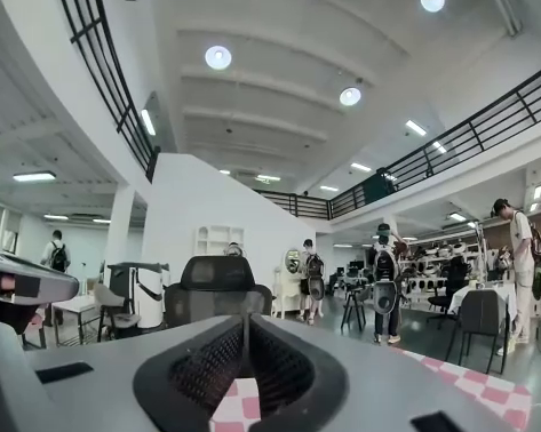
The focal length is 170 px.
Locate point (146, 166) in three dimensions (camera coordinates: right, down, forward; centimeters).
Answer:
(-300.6, -129.3, 355.9)

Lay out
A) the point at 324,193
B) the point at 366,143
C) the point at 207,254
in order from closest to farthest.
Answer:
the point at 207,254 → the point at 366,143 → the point at 324,193

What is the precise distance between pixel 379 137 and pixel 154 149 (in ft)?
22.50

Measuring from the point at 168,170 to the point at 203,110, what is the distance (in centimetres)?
312.2

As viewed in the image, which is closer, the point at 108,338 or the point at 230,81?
the point at 108,338

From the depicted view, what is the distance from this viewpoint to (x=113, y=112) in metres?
1.88

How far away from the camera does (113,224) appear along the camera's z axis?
7.520 ft

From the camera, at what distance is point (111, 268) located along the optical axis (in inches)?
69.12

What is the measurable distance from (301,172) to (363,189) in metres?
3.42

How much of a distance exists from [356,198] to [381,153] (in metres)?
2.03

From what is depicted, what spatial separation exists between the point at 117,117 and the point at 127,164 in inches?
33.35

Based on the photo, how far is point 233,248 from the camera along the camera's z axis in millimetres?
3634

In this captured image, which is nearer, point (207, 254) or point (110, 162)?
point (110, 162)

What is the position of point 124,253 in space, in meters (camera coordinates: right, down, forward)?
(-2.499, 0.617, 2.294)

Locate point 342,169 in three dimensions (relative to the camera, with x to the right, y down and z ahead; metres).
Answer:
(2.950, -1.890, 6.847)

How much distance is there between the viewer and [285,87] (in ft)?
16.32

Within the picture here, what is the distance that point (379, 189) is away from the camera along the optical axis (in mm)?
5012

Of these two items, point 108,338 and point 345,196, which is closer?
point 108,338

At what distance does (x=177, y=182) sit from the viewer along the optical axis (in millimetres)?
3716

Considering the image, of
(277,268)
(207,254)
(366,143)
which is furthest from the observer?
(366,143)

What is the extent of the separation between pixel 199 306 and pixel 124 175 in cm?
286.7

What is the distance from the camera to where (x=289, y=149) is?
24.077ft

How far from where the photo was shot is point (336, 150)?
6562 mm
